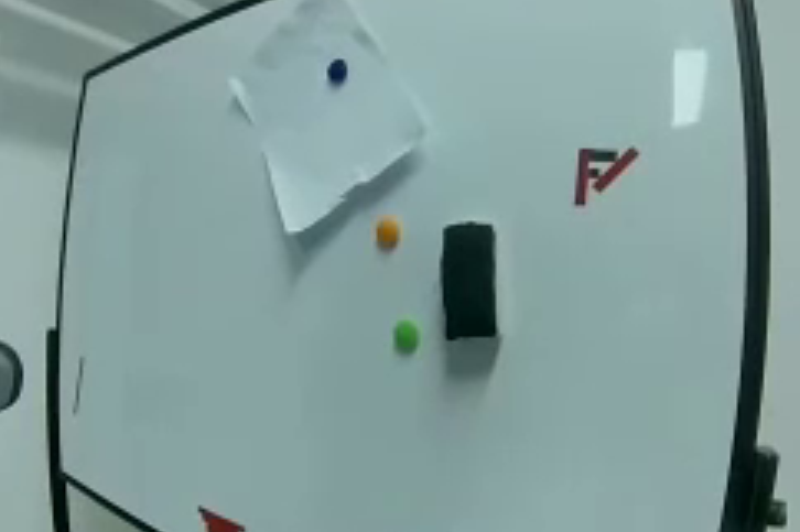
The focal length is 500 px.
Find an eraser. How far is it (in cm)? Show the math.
Position in the image: (471, 285)
Edge pixels: (465, 222), (471, 338)
Span in pixels = sqrt((471 - 465)**2 + (338 - 222)**2) = 116 px
Real span ~ 11.4 cm
Distance from the camera = focal length * real span / span in pixels = 500 * 11.4 / 116 = 49.1 cm
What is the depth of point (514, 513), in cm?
47.7
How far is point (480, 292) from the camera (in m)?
0.47
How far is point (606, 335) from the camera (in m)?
0.45
